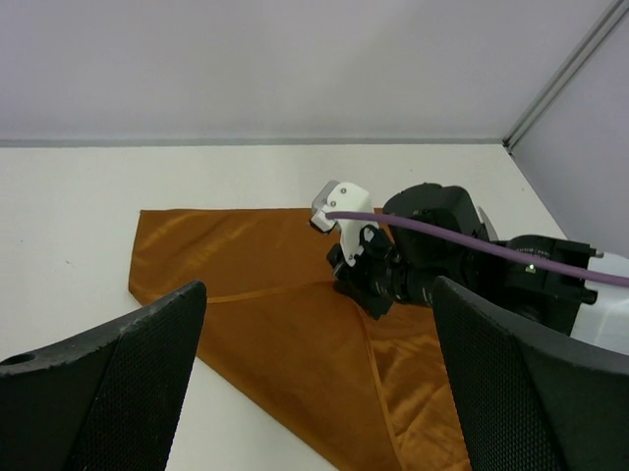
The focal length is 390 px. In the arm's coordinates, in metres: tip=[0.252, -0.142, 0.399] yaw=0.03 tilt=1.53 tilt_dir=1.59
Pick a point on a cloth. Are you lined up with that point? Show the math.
Cloth: at (357, 385)
Going straight down, the gripper lands at: (242, 445)
Offset right in the image ≈ 0.145 m
Offset up in the image ≈ 0.078 m
Image right, in the arm's axes = (cos(yaw), sin(yaw)) = (cos(0.03), sin(0.03)) = (1.000, 0.030)
Image up, in the arm's axes = (-sin(yaw), cos(yaw)) = (-0.030, 1.000)
Move = offset right × image right + offset up × image up = 0.145 × (1.000, 0.030) + 0.078 × (-0.030, 1.000) = (0.143, 0.082) m
New position = tip + move = (0.252, -0.142) + (0.143, 0.082) = (0.395, -0.060) m
Distance to move = √(0.143² + 0.082²) = 0.165 m
Lined up (within 0.02 m)? 0.165 ≥ 0.02, so no
